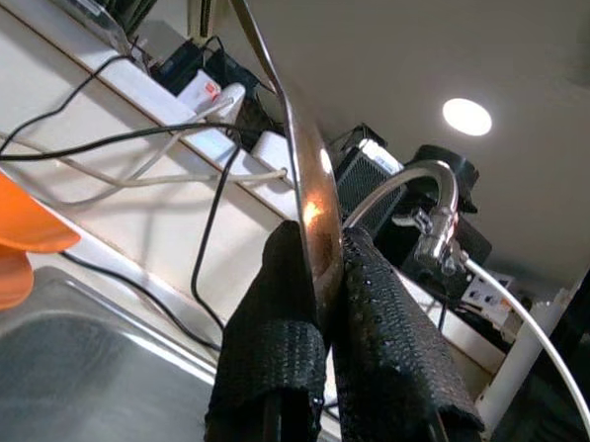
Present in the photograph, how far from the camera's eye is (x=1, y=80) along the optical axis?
455 millimetres

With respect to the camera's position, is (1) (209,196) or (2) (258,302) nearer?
(2) (258,302)

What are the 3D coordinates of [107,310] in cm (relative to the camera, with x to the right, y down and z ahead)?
(-20.4, 9.7, 42.5)

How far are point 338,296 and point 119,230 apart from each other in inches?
19.79

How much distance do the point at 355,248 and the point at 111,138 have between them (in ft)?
1.35

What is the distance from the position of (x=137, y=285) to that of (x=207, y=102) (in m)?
0.27

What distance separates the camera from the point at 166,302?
1.718 feet

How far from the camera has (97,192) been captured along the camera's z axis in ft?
1.62

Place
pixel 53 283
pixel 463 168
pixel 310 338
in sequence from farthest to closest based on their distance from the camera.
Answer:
1. pixel 463 168
2. pixel 53 283
3. pixel 310 338

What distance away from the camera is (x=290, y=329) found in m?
0.06

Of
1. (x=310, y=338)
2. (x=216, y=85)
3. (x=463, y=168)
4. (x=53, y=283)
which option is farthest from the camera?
(x=463, y=168)

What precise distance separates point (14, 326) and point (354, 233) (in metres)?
0.31

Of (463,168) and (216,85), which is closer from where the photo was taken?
(216,85)

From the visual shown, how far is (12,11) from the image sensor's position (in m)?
0.45

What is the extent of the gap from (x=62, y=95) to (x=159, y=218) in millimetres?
190

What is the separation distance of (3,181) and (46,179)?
0.12 m

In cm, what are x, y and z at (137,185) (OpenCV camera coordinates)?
(-17.8, -4.0, 44.3)

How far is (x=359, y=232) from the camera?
0.09 metres

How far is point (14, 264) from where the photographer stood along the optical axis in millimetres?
314

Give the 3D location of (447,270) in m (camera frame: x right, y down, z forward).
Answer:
(0.133, 0.043, 0.347)

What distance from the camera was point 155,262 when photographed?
53.0cm

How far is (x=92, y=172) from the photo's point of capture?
0.44 metres

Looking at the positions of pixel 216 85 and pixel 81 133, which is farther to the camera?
pixel 216 85
